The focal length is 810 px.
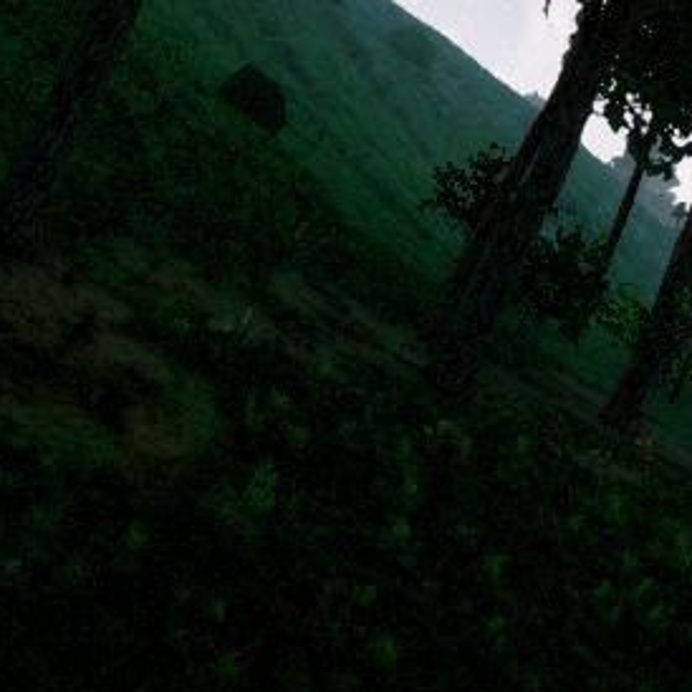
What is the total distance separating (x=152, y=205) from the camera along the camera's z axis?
1786 centimetres

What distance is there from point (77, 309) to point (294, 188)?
83.5 feet

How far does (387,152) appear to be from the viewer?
70.6 m

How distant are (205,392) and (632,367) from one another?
80.2 ft

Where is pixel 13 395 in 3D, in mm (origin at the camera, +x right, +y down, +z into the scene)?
(-2519, 336, 6132)

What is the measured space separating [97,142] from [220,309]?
7.60m

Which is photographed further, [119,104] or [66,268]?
[119,104]

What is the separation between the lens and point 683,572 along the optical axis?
1117cm

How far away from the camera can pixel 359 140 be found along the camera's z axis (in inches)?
2654

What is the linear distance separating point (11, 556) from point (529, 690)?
11.1ft

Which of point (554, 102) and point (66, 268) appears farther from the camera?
point (554, 102)

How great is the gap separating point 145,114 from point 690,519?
18340mm

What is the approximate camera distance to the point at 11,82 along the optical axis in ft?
61.7

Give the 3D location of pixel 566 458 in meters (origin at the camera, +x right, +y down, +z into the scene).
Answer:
(4.46, 2.07, 18.13)

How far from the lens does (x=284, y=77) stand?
66.8m

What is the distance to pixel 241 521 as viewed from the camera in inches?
221

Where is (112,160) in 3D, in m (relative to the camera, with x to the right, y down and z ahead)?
(-5.89, -4.66, 19.38)

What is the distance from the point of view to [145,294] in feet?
42.4

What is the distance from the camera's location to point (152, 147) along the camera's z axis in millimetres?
23337

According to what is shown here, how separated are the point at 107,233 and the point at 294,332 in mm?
4177
